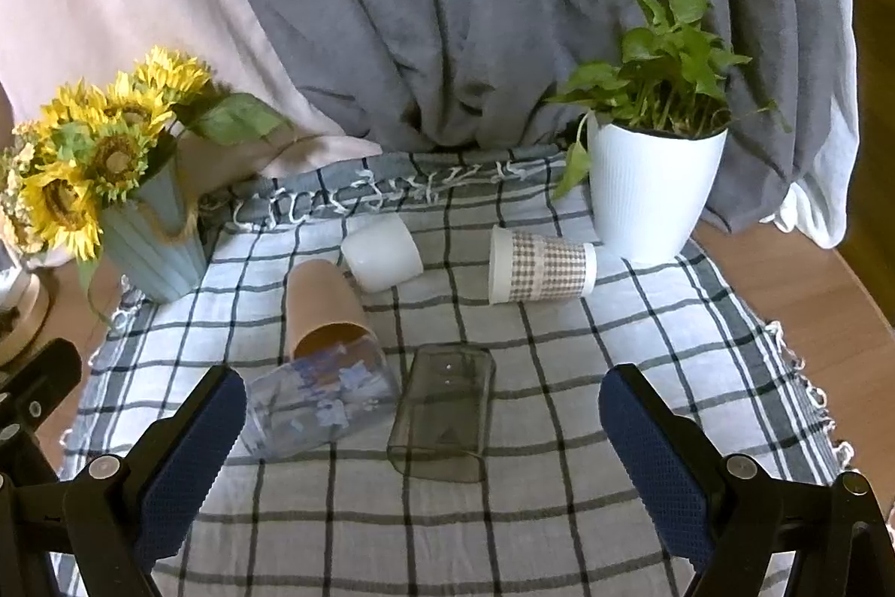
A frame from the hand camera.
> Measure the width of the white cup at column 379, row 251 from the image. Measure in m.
0.065 meters, roughly.
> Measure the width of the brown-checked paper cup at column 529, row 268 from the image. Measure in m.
0.056 meters, roughly.
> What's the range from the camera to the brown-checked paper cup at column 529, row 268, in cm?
Roughly 39.4 centimeters.
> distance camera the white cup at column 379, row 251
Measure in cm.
43.9 centimeters or so.
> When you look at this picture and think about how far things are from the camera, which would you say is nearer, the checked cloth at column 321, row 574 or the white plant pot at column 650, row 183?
the checked cloth
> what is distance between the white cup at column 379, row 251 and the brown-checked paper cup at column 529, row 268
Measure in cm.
They're about 14.2 centimeters apart.
